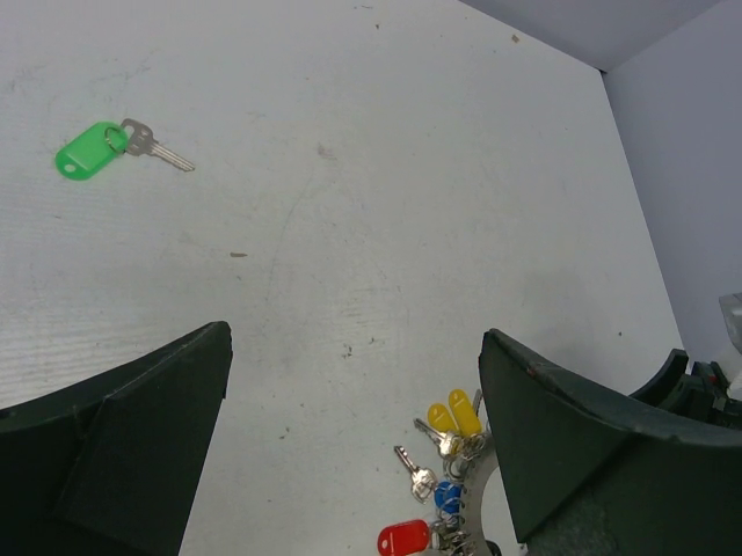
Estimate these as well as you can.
If a robot misplaced the green tag @ (78, 161) onto the blue key @ (446, 492)'s location, which direction in the image fixes it, right or left? Left
Would a gripper starting at the left edge of the image have more or less risk of hitting the green tag @ (78, 161) than one at the right edge? More
If this image loads line by line from the top down, which of the yellow key @ (467, 419) or the green tag @ (78, 161) appears on screen first? The green tag
